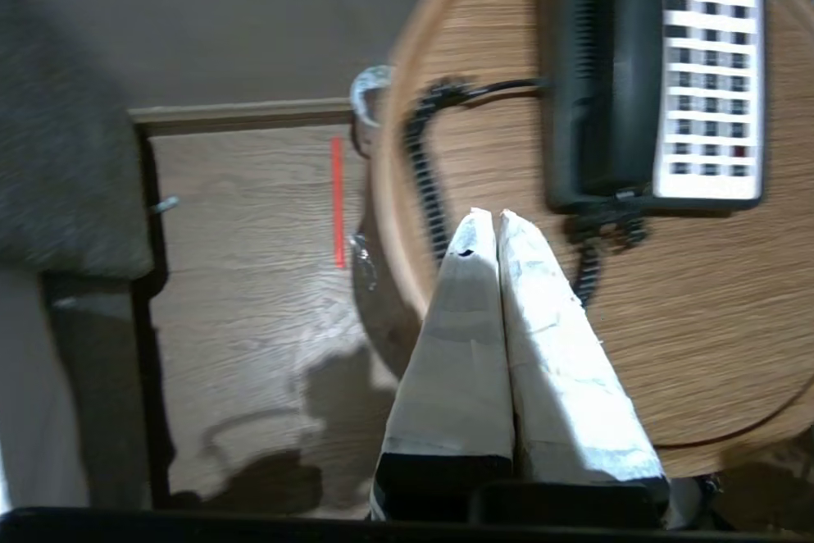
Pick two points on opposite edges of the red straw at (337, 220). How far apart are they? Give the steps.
True size ≈ 23.2 cm
Edge pixels: (336, 136), (339, 267)
Size in pixels = √((339 − 336)² + (267 − 136)²) = 131 px
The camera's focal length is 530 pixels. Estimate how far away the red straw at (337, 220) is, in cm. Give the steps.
Depth = focal length × true size / size in pixels = 530 × 23.2 / 131 = 93.9 cm
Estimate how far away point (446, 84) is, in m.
0.338
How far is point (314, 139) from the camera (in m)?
0.923
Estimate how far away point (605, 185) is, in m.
0.308
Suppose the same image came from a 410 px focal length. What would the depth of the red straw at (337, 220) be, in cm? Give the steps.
Depth = focal length × true size / size in pixels = 410 × 23.2 / 131 = 72.6 cm
